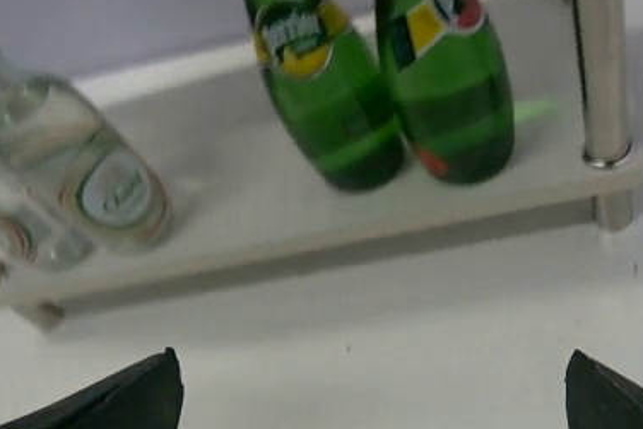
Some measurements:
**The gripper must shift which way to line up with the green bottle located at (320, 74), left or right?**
left

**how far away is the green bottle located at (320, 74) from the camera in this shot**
36.2 cm

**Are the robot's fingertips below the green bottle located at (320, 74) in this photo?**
yes

